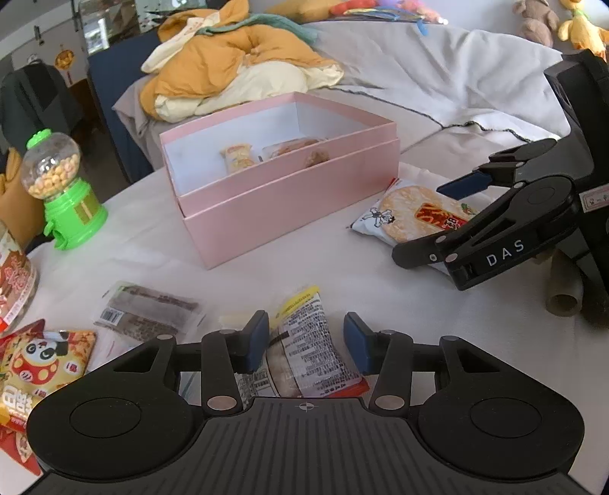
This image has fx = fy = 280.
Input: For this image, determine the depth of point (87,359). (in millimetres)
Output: Approximately 153 millimetres
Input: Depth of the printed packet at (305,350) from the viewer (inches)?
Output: Approximately 5.8 inches
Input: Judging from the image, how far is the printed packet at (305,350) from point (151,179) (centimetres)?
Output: Approximately 34.6 centimetres
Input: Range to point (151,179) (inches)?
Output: Approximately 14.2 inches
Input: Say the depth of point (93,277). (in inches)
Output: Approximately 8.8 inches
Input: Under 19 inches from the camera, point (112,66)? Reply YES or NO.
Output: NO
